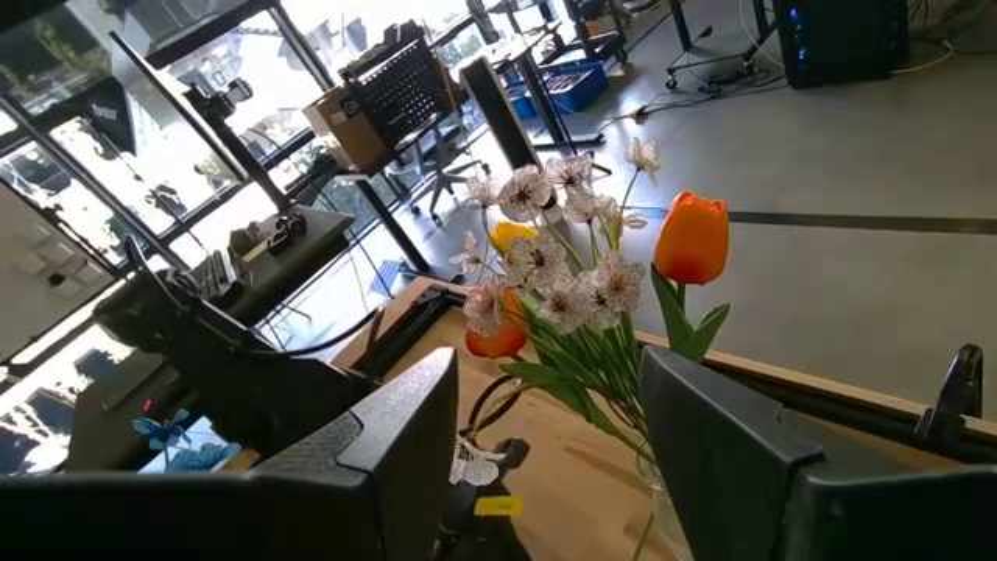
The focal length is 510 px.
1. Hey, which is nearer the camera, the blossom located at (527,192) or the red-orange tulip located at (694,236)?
red-orange tulip
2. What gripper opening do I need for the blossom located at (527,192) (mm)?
31
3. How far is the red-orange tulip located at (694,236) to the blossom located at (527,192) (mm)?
99
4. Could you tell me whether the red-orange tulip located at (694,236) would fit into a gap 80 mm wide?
yep
